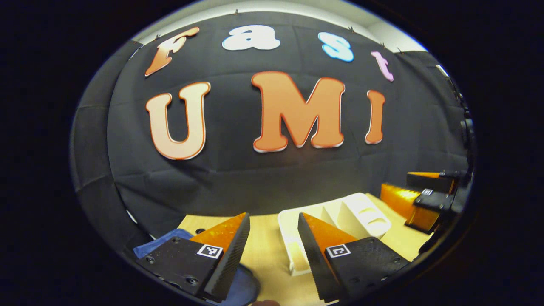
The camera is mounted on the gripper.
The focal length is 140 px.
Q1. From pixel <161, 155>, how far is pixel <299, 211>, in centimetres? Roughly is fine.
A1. 63 cm

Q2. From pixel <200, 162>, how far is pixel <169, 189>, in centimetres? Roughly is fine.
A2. 28 cm

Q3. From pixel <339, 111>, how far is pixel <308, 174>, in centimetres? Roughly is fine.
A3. 33 cm

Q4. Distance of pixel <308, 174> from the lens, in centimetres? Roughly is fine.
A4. 56 cm

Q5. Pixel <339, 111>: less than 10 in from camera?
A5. nope

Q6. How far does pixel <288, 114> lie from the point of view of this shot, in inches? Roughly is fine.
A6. 18 in

